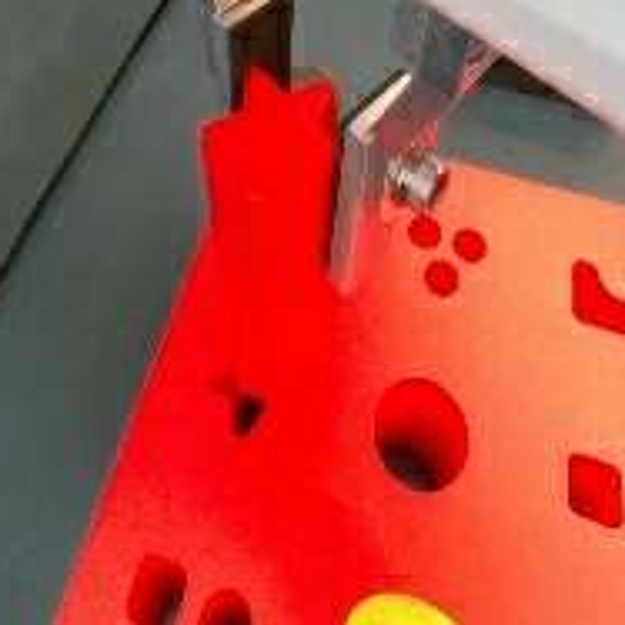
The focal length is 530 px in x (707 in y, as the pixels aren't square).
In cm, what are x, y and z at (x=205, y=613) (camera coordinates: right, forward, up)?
(-3.6, 17.4, -7.6)

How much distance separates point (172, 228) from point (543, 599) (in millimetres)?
231

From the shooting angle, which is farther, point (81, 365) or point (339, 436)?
point (81, 365)

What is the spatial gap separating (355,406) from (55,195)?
0.735 ft

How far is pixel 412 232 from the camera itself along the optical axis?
0.819 feet

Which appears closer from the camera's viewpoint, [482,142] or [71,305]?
[71,305]

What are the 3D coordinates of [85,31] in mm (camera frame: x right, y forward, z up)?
(-154, 340, 143)

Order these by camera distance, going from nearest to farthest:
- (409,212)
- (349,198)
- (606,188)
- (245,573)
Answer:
(349,198), (245,573), (409,212), (606,188)

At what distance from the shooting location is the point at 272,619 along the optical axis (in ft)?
0.564

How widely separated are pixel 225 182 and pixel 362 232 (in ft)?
0.111

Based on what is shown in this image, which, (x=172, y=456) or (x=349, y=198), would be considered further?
(x=172, y=456)

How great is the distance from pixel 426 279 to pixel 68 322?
0.188 metres

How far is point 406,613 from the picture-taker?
0.129 metres

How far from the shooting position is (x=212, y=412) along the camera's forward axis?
0.664 ft

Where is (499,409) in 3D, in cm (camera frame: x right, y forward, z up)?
(7.1, 20.7, -2.8)

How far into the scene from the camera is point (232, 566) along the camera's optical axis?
0.178 metres

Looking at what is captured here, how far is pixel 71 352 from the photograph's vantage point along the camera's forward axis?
0.269 meters

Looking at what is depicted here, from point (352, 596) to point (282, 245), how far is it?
98 millimetres

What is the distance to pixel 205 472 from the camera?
0.192 m

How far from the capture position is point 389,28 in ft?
1.287

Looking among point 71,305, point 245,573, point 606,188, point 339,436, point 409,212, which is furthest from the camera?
point 606,188

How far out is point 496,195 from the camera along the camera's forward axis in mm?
254

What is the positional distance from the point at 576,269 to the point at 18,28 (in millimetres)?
327
